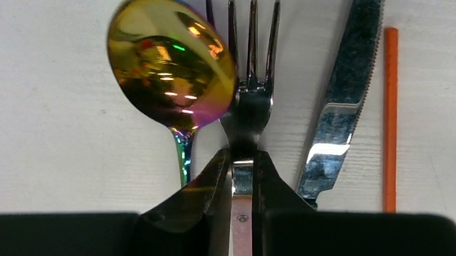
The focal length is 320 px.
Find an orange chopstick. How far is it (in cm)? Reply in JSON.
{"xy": [390, 116], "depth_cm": 13.5}
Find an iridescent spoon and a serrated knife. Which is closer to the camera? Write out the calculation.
Iridescent spoon: pixel (172, 59), depth ≈ 10.3 cm
Serrated knife: pixel (349, 84), depth ≈ 12.4 cm
Compare the depths: 10.3 < 12.4
Closer: iridescent spoon
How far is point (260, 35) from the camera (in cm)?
11.5
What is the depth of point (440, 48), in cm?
11.9
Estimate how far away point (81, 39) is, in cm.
11.6
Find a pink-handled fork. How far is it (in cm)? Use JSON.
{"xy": [251, 75], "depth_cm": 12.1}
